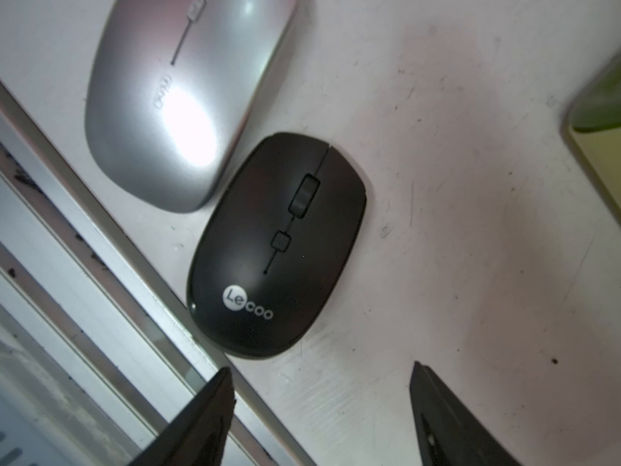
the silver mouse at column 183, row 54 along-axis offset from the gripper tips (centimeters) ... 4.8
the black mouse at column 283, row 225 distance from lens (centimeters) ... 10.4
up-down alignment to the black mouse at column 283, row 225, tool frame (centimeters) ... 4.4 up
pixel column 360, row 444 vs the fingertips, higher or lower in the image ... lower
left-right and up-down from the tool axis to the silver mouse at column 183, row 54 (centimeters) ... 5.3 left; 9.9 up
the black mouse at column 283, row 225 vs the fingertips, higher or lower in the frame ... higher
